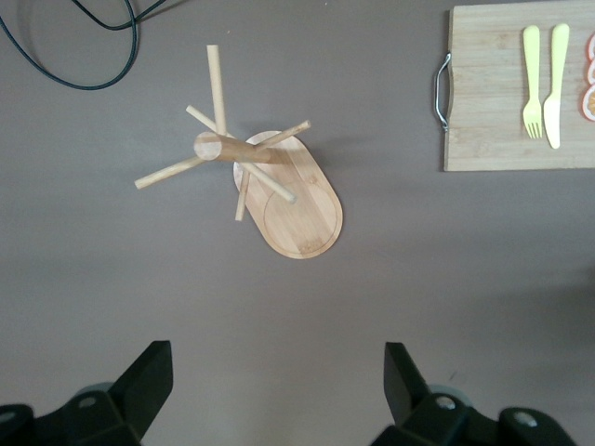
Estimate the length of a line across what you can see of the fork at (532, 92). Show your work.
Physical size ≈ 15.8 cm
Endpoints: (532, 25), (532, 137)
Size in pixels = 137 − 25 = 112 px
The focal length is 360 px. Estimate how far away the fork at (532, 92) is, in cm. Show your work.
Depth = focal length × physical size ÷ size in pixels = 360 × 15.8 ÷ 112 = 50.8 cm
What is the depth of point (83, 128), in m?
0.594
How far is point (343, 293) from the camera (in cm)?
61.5
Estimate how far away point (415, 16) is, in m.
0.537
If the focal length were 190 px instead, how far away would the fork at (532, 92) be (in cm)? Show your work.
Depth = focal length × physical size ÷ size in pixels = 190 × 15.8 ÷ 112 = 26.8 cm
